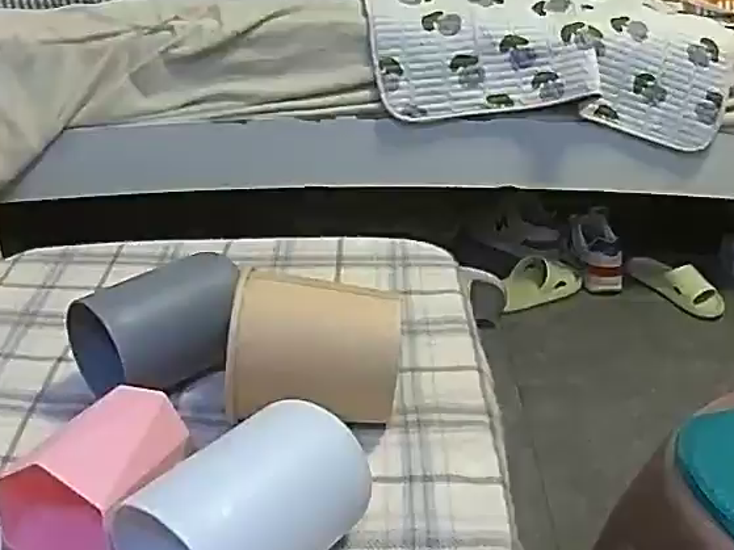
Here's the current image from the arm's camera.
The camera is 27.8 cm above the table.
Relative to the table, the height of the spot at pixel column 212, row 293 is 5.3 cm.
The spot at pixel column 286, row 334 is 6.6 cm above the table.
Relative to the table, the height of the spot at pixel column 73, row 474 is 5.9 cm.
